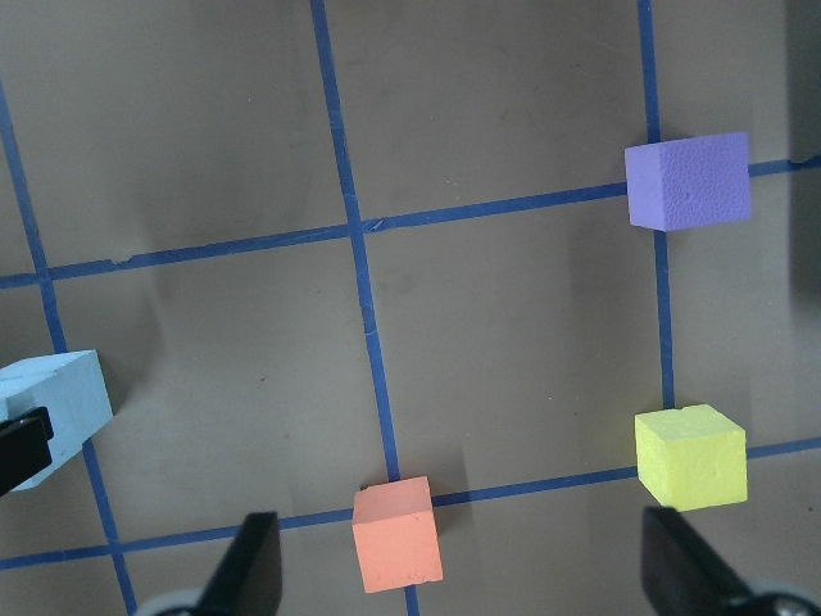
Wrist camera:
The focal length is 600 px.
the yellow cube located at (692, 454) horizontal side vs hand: right
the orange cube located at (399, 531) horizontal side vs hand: left
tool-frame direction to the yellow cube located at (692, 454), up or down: down
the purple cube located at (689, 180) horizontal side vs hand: right
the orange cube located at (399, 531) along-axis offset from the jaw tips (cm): 27.2
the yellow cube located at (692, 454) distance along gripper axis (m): 0.276
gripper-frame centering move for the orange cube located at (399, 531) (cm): left by 2.3, down by 14.1
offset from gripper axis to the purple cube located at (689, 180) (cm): right by 17.2, up by 11.6
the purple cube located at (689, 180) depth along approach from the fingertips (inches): 10.0
